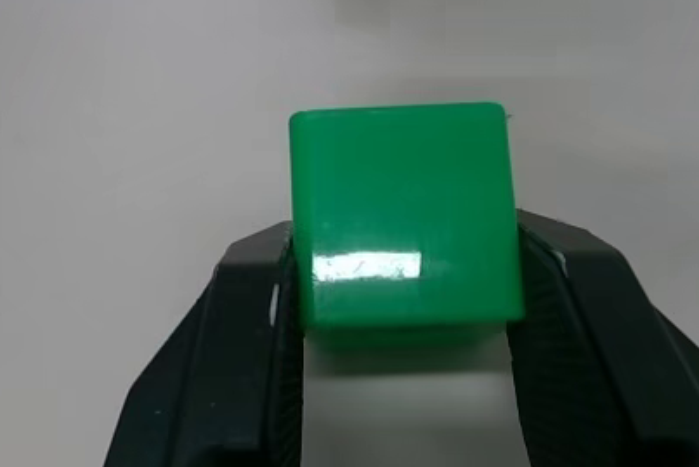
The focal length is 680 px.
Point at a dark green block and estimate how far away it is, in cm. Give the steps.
Pixel: (401, 212)
Edges: (294, 232), (516, 216)
Span in pixels = sqrt((516 - 294)^2 + (232 - 216)^2) = 223 px
True span ≈ 2.8 cm
Distance from the camera = focal length * true span / span in pixels = 680 * 2.8 / 223 = 8.5 cm
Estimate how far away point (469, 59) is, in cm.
12.3
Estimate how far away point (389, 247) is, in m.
0.082
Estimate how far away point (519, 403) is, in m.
0.087
